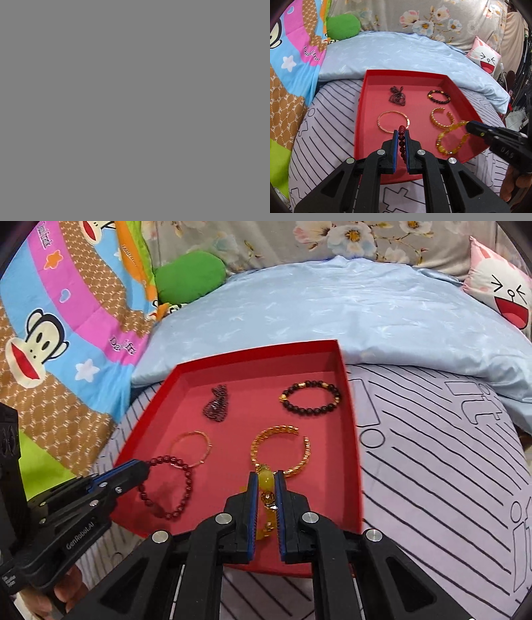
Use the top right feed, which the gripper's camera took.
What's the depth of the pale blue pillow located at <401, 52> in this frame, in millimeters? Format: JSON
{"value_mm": 399}
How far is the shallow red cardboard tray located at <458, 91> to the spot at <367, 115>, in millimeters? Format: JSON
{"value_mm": 235}
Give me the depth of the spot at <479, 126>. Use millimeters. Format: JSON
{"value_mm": 122}
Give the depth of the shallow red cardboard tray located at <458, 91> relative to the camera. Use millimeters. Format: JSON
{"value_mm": 239}
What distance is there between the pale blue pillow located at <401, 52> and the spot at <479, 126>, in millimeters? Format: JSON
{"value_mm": 405}
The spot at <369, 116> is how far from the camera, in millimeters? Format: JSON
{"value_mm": 196}
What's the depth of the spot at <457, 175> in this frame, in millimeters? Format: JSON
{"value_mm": 44}
